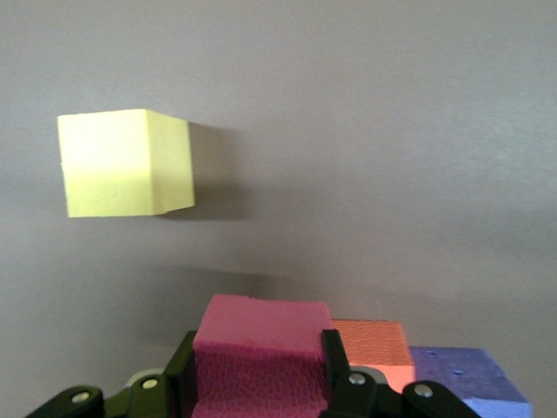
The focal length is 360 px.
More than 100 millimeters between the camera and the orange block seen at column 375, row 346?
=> yep
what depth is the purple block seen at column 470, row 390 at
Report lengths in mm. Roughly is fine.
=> About 201 millimeters from the camera.
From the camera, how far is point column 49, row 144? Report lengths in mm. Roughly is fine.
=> About 296 millimeters.
